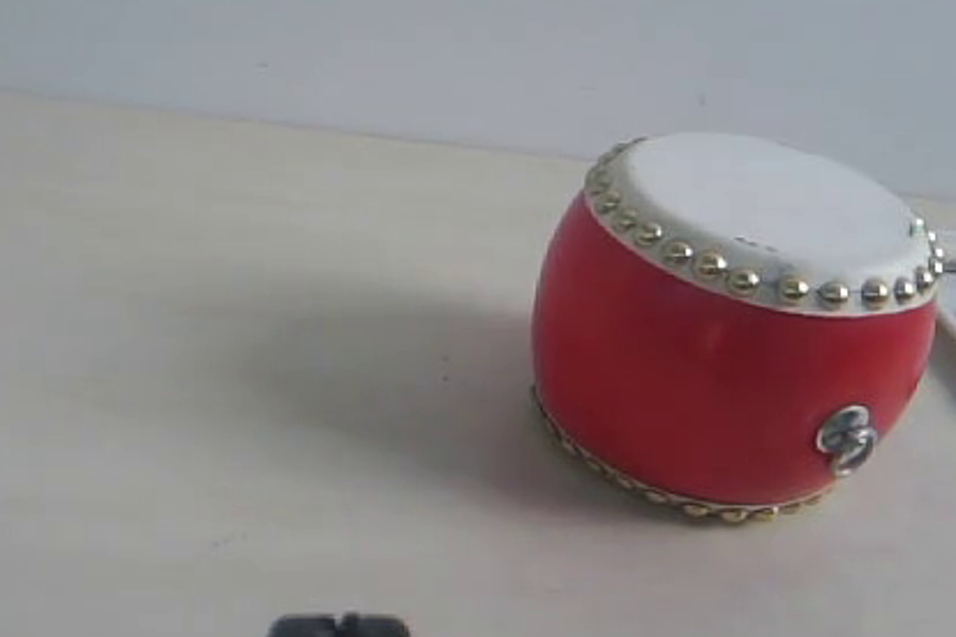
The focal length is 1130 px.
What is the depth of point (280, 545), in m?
0.377
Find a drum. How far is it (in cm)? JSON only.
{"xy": [735, 315], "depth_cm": 35.4}
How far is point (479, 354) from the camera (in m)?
0.487
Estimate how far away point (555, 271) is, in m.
0.405
